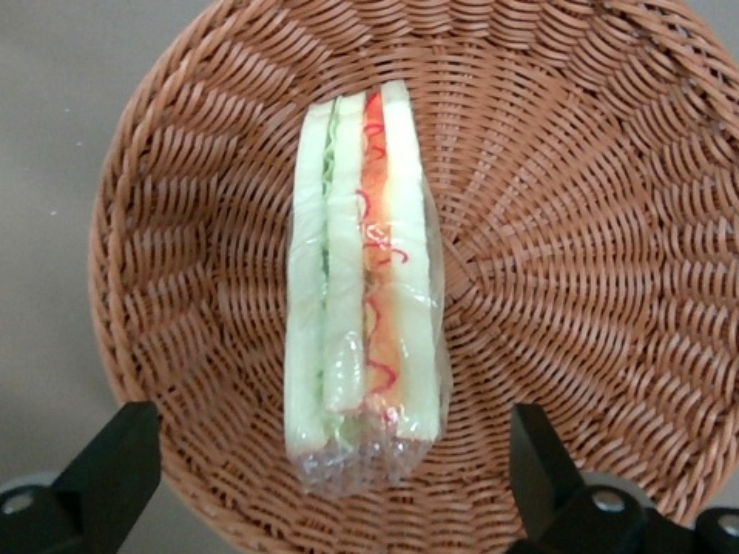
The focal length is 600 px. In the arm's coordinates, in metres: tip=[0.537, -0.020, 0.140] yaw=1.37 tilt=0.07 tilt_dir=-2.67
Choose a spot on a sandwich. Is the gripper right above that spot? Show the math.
Sandwich: at (361, 290)
Spot straight below the gripper: (343, 396)
Gap right in the picture ≈ 0.004 m
Gap up in the picture ≈ 0.026 m
Picture right, in the arm's axes = (cos(yaw), sin(yaw)) = (cos(1.37), sin(1.37)) = (0.199, 0.980)
Picture up, in the arm's axes = (-sin(yaw), cos(yaw)) = (-0.980, 0.199)
Move = gap right × picture right + gap up × picture up = 0.004 × (0.199, 0.980) + 0.026 × (-0.980, 0.199) = (-0.025, 0.009) m
New position = tip + move = (0.537, -0.020) + (-0.025, 0.009) = (0.512, -0.011) m
Distance to move = √((-0.025)² + 0.009²) = 0.027 m
Lined up (within 0.02 m)? 0.027 ≥ 0.02, so no
